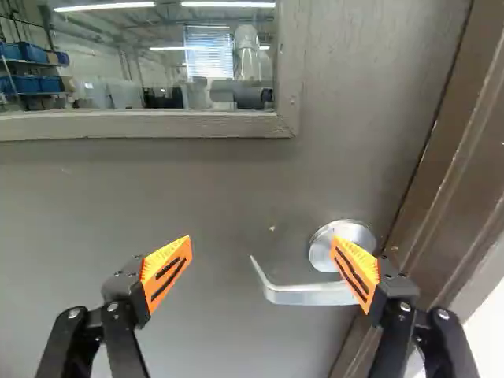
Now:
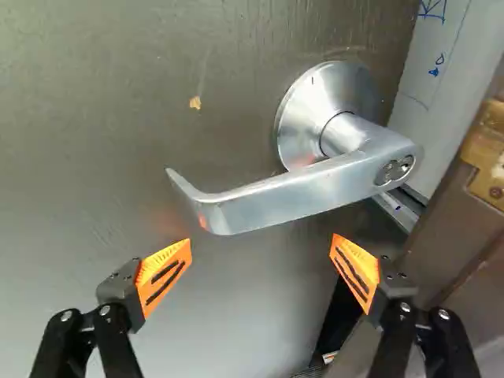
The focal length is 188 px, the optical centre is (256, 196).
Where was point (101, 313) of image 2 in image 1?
on the gripper
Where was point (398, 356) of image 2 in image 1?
on the gripper
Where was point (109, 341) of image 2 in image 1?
on the gripper
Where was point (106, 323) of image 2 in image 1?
on the gripper
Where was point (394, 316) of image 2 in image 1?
on the gripper
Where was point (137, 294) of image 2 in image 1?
on the gripper
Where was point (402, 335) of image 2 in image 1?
on the gripper
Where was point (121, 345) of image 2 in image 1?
on the gripper
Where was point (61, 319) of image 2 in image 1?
on the gripper
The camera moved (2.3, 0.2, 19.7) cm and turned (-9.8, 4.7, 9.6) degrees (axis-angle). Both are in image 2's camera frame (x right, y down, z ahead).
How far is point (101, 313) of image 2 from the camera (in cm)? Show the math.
Match in image 1: it moves with the camera, so can't triangulate
Estimated depth ~ 9.7 cm
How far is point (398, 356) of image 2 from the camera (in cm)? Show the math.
Match in image 1: it moves with the camera, so can't triangulate
Estimated depth ~ 8.0 cm
